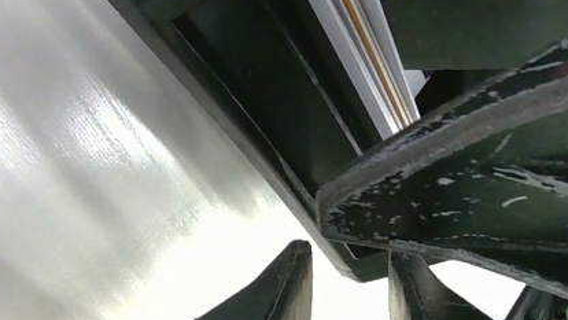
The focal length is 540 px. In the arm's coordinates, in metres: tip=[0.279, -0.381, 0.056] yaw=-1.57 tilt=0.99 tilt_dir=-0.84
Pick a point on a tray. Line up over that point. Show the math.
Tray: at (195, 32)
Where the gripper would land: (257, 220)
Offset right in the image ≈ -0.040 m
Offset up in the image ≈ 0.059 m
Image right, in the arm's axes = (cos(yaw), sin(yaw)) = (cos(-1.57), sin(-1.57)) = (0.001, -1.000)
Image up, in the arm's axes = (-sin(yaw), cos(yaw)) = (1.000, 0.001)
Move = offset right * image right + offset up * image up = -0.040 * (0.001, -1.000) + 0.059 * (1.000, 0.001) = (0.059, 0.040) m
Goal = tip + move = (0.279, -0.381) + (0.059, 0.040) = (0.338, -0.341) m
Length of the move = sqrt(0.059^2 + 0.040^2) = 0.071 m
Lined up before moving (within 0.02 m)? 0.071 >= 0.02, so no
